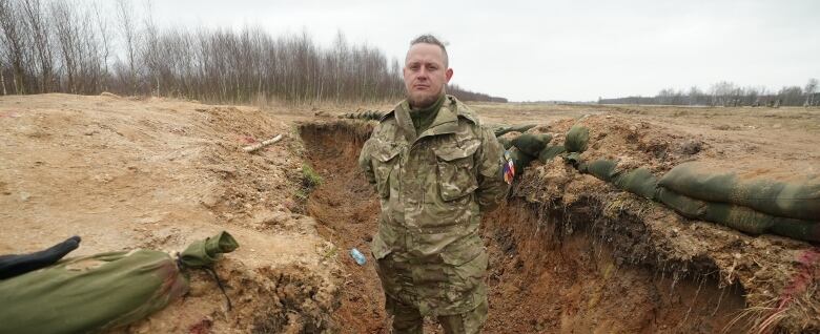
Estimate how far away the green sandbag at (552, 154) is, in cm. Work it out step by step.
Edge pixels: (538, 160), (564, 146)
Actual span ≈ 31.7 cm
Apparent span = √((564 − 538)² + (160 − 146)²) = 30 px
Focal length ≈ 400 px
Depth = focal length × actual span ÷ apparent span = 400 × 31.7 ÷ 30 = 422.7 cm
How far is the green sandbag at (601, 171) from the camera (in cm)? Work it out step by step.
Edge pixels: (585, 170), (615, 171)
Actual span ≈ 26.8 cm
Apparent span = √((615 − 585)² + (171 − 170)²) = 30 px
Depth = focal length × actual span ÷ apparent span = 400 × 26.8 ÷ 30 = 357.3 cm
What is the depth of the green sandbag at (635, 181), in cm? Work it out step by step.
Edge pixels: (613, 180), (655, 194)
Actual span ≈ 34.8 cm
Apparent span = √((655 − 613)² + (194 − 180)²) = 44 px
Depth = focal length × actual span ÷ apparent span = 400 × 34.8 ÷ 44 = 316.4 cm
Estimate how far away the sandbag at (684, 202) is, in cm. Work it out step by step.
Edge pixels: (655, 195), (705, 212)
Actual span ≈ 35.2 cm
Apparent span = √((705 − 655)² + (212 − 195)²) = 53 px
Depth = focal length × actual span ÷ apparent span = 400 × 35.2 ÷ 53 = 265.7 cm
